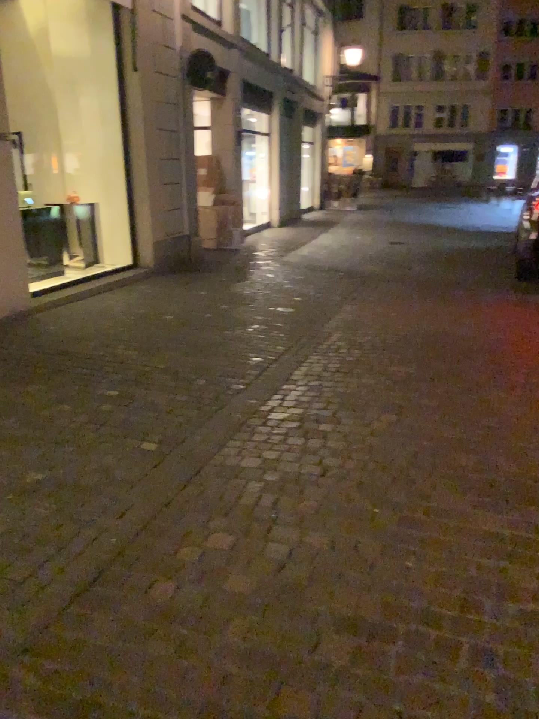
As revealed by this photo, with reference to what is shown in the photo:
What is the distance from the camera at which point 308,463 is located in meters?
3.05

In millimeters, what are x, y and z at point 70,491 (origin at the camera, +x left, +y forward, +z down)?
(943, 2830, 666)

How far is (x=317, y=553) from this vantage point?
231 centimetres

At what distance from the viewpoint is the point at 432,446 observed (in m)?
3.18

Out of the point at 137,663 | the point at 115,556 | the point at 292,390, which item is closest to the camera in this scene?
the point at 137,663

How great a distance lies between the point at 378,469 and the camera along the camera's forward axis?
9.68 ft

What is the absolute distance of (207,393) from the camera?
4.09m

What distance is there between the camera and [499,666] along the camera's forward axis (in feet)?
5.76

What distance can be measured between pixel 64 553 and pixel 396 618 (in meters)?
1.31

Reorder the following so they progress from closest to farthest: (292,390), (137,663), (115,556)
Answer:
(137,663), (115,556), (292,390)

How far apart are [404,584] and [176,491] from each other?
1.18 metres

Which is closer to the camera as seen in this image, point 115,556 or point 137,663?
point 137,663

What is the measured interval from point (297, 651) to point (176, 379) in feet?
8.97

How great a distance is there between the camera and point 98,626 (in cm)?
197

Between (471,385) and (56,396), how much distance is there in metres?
2.83

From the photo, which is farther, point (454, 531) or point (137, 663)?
point (454, 531)

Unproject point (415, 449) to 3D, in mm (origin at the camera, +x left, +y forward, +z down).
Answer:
(-779, 3146, 517)

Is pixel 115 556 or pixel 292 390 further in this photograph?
pixel 292 390

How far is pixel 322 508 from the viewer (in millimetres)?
2619

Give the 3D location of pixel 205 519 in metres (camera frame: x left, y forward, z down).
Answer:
(0.28, 2.58, 0.73)

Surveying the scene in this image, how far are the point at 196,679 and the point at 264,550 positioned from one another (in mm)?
657

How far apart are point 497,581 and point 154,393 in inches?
102

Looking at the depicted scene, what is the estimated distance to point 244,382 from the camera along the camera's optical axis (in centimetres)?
428
